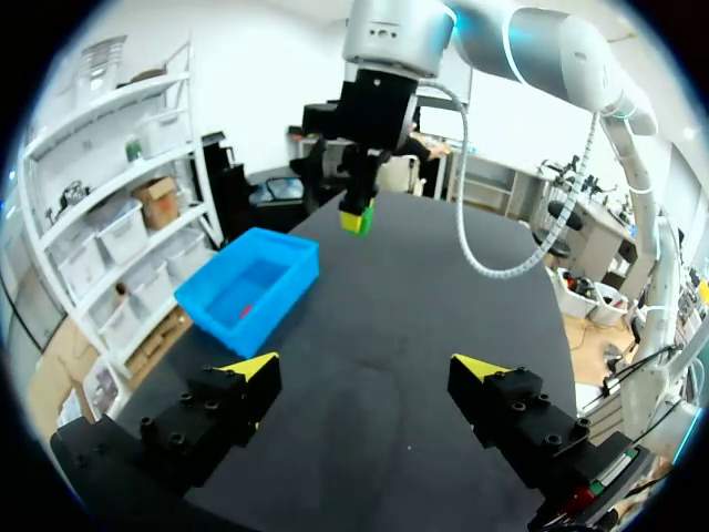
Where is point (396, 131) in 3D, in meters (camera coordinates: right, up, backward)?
(0.028, 0.126, -0.183)

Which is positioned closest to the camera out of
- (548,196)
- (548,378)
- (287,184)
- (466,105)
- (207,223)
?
(548,378)

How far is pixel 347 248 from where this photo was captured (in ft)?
1.735

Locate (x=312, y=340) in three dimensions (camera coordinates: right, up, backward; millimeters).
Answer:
(-77, -104, -333)

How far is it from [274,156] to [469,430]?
101.80 inches

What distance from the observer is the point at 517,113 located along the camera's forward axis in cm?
203.9

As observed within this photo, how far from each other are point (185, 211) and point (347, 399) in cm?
146.4

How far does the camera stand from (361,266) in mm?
479

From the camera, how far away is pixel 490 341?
1.098 feet

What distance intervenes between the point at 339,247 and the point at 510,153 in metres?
3.139

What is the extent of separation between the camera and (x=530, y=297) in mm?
420

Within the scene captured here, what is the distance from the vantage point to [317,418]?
0.785 ft

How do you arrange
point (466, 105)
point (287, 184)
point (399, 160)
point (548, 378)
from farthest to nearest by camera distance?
1. point (466, 105)
2. point (287, 184)
3. point (399, 160)
4. point (548, 378)

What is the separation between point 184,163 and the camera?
1222mm

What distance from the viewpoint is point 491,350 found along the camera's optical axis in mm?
321

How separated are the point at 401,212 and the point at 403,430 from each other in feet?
1.990

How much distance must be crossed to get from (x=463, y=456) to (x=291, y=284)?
35.2cm

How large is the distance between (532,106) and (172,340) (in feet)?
14.186

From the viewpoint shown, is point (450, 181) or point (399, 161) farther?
point (450, 181)

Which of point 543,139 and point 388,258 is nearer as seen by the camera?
point 388,258

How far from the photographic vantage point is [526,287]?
447 mm

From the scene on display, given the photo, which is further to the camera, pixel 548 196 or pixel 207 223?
pixel 548 196

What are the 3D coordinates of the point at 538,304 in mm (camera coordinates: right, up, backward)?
(381, -72, -404)
